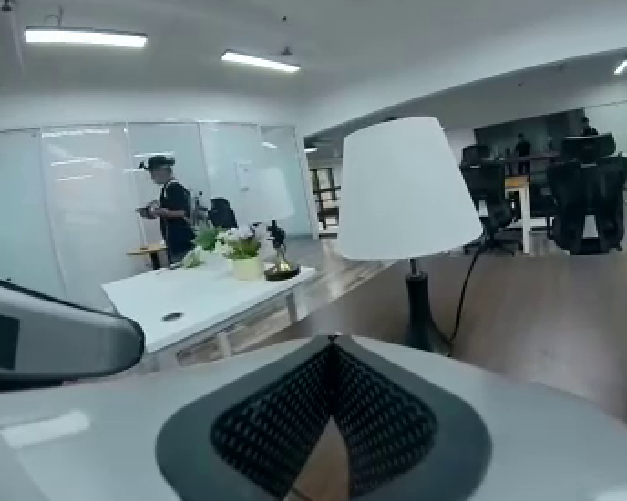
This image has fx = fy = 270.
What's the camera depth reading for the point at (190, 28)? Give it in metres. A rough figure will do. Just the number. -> 2.6
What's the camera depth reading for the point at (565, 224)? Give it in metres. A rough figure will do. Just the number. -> 1.3
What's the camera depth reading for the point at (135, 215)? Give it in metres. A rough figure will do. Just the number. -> 3.3
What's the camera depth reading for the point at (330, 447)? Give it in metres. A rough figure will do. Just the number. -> 0.3
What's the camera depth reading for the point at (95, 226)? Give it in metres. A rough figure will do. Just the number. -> 3.0
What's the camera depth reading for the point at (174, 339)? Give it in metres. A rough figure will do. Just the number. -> 0.6
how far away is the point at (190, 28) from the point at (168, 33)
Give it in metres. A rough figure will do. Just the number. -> 0.3
